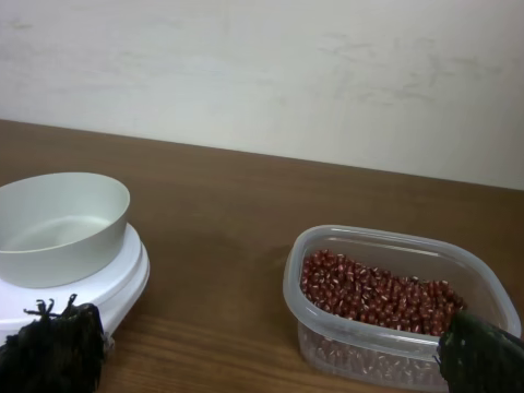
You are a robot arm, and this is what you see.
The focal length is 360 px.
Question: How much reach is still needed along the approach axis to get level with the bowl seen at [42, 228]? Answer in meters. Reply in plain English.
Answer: About 0.21 m.

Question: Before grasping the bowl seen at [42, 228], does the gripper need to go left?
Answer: Yes.

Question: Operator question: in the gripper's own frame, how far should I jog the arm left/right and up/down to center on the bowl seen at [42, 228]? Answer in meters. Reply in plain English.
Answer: Go 0.22 m left and 0.09 m down.

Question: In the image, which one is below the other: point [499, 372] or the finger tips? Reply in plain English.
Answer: In the image, point [499, 372] is below the finger tips.

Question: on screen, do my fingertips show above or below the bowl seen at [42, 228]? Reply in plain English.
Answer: In the image, the fingertips are below the bowl seen at [42, 228].

